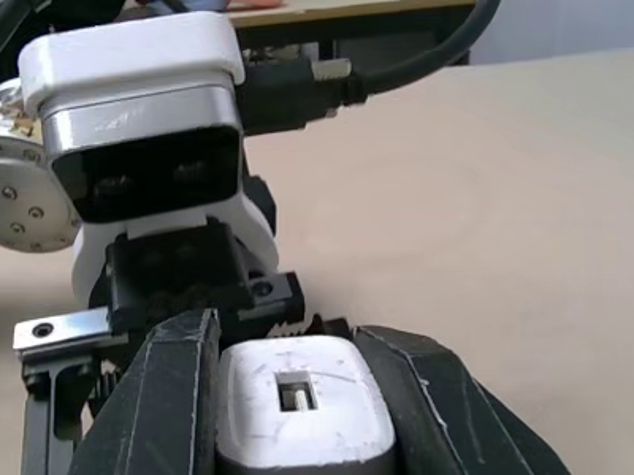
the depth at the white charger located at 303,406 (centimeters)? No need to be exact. 8 cm
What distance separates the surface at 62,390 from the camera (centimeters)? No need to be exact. 15 cm
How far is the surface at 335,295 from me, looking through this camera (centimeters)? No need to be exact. 28 cm
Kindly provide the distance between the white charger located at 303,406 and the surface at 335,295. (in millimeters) 198 mm
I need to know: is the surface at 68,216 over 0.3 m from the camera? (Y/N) N
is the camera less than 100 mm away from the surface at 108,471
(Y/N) Y
